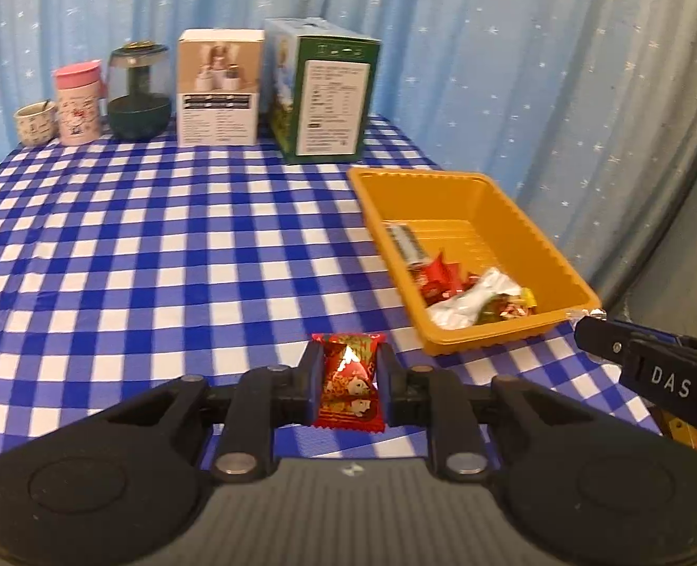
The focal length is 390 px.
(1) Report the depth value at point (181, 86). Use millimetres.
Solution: 515
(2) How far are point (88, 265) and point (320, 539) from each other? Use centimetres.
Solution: 42.0
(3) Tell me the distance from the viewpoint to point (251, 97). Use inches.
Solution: 21.9
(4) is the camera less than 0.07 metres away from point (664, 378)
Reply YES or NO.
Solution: NO
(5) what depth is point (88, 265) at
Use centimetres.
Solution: 35.8
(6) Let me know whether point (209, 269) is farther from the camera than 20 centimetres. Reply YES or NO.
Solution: YES
